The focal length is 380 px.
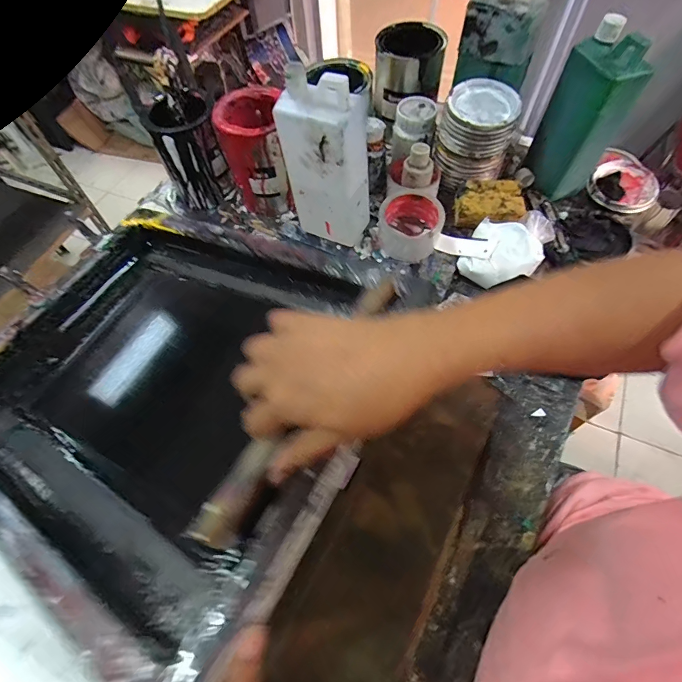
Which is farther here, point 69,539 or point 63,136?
point 63,136

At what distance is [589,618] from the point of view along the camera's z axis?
0.838 feet

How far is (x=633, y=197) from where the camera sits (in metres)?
0.620

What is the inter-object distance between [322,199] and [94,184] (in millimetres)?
2100

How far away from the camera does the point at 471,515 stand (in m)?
0.414

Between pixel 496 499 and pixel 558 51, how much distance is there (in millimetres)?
1692

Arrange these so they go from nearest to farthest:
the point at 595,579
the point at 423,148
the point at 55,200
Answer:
1. the point at 595,579
2. the point at 423,148
3. the point at 55,200

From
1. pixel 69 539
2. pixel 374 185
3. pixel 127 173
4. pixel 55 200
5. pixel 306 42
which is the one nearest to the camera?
pixel 69 539

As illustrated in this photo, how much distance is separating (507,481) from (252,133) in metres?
0.535

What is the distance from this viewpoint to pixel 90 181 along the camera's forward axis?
2.073 m

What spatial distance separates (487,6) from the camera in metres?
0.499

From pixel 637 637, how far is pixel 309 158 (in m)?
0.515

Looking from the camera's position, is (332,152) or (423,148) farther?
(423,148)

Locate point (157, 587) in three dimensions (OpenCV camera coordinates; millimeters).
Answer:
(-150, 203, 315)

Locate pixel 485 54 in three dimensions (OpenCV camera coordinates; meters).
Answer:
(0.207, -0.410, 0.548)

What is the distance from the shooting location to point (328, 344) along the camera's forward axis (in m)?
0.247

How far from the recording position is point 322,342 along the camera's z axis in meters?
0.251

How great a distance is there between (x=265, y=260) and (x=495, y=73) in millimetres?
442

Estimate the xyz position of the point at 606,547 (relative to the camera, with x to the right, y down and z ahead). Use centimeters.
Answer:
(18.9, 14.7, 27.3)

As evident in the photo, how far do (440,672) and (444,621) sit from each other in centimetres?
4.0

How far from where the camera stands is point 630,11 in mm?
1693

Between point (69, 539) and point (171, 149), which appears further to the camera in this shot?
point (171, 149)

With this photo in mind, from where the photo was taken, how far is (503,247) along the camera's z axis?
1.740 feet
